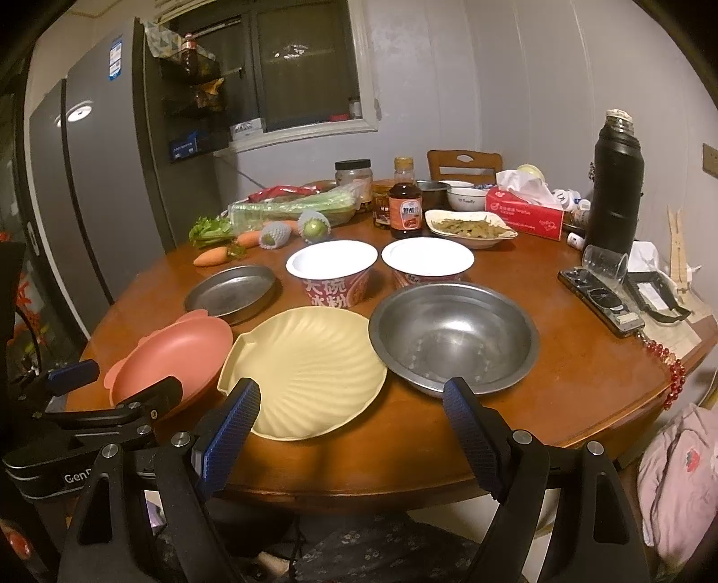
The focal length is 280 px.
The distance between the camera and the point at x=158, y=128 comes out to 710 mm.
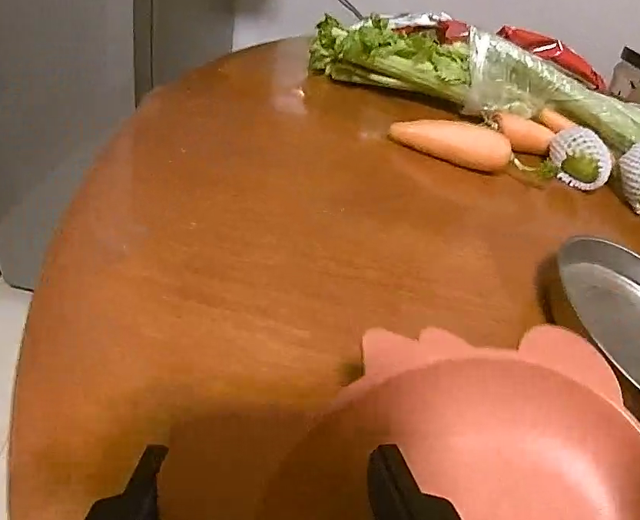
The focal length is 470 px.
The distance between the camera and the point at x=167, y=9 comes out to 775 mm.
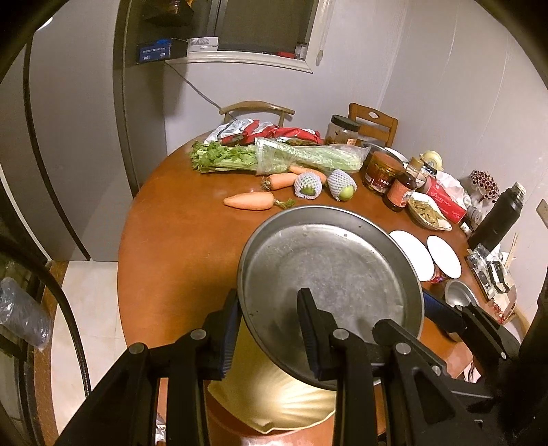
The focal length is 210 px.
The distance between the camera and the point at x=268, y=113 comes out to 1182 mm.
